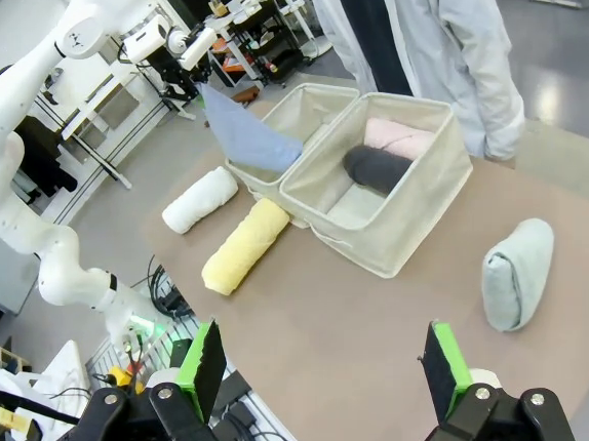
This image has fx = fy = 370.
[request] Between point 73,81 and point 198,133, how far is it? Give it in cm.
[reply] 171
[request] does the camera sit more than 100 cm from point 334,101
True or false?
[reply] False.
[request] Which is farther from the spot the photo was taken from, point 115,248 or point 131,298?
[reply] point 115,248
